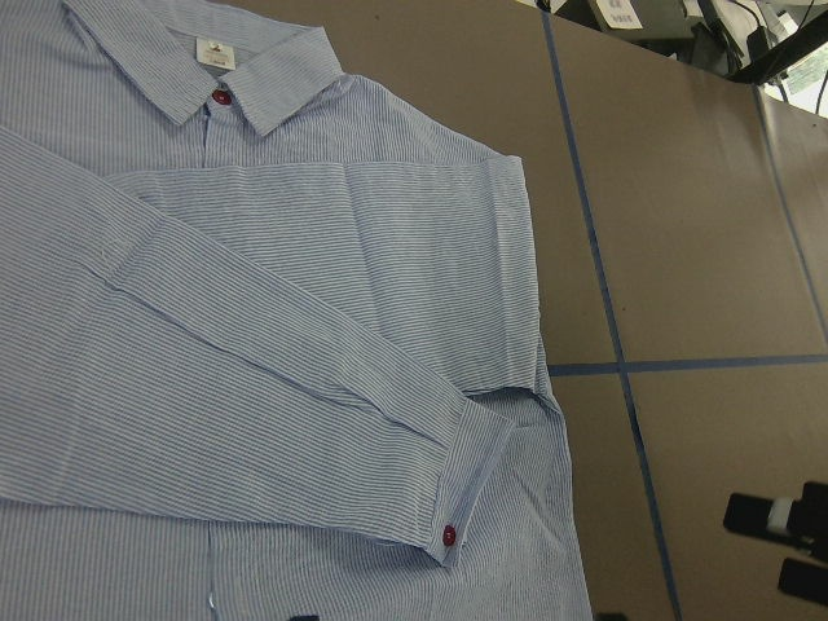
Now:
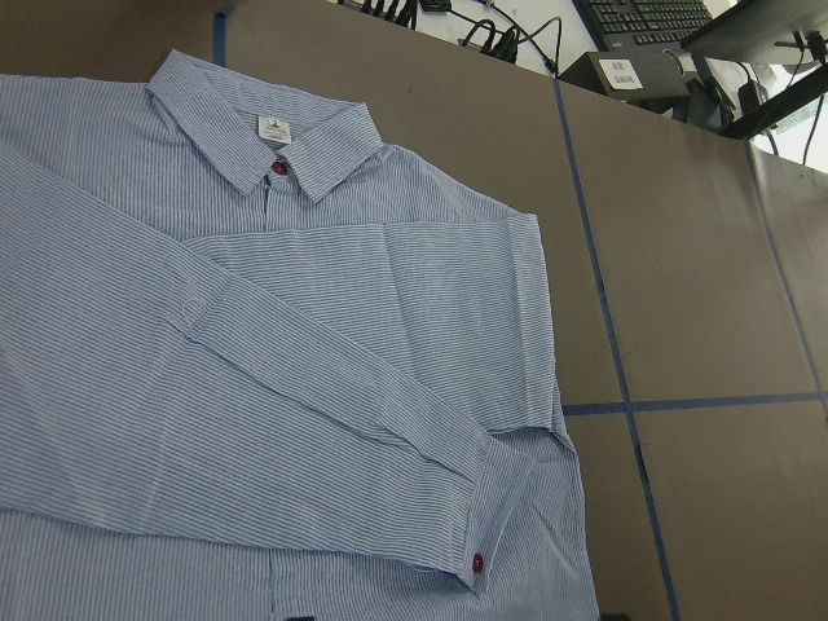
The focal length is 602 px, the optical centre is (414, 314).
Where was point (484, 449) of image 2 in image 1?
[458, 411]
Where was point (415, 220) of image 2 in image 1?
[381, 159]
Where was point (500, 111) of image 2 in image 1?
[481, 44]
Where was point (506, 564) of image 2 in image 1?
[482, 537]
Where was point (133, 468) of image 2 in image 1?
[40, 432]
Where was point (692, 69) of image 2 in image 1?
[698, 13]
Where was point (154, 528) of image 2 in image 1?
[66, 499]
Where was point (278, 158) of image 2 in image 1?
[220, 86]
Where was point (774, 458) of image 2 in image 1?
[781, 422]
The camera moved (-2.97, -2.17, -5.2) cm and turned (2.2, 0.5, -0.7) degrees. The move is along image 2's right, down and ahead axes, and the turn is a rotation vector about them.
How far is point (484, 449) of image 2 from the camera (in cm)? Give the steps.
Match in image 1: (458, 411)
Lens distortion: small
Without the rotation = (458, 411) rotated by (-2.2, -0.5, 0.7) degrees = (452, 435)
Parallax in x = 452 − 484 = -32 px
Pixels from centre = 452 − 414 = 38 px
Depth = (focal length × move right − pixels from centre × move ahead) / parallax = (602 × (-2.97) − 38 × (-5.2)) / (-32) = (-1787.94 − (-197.6)) / (-32) = -1590.34 / (-32) = 49.7 cm
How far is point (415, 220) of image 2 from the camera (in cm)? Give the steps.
Match in image 1: (381, 159)
Lens distortion: small
Without the rotation = (381, 159) rotated by (-2.2, -0.5, 0.7) degrees = (378, 183)
Parallax in x = 378 − 415 = -37 px
Pixels from centre = 378 − 414 = -36 px
Depth = (focal length × move right − pixels from centre × move ahead) / parallax = (602 × (-2.97) − (-36) × (-5.2)) / (-37) = (-1787.94 − 187.2) / (-37) = -1975.14 / (-37) = 53.4 cm
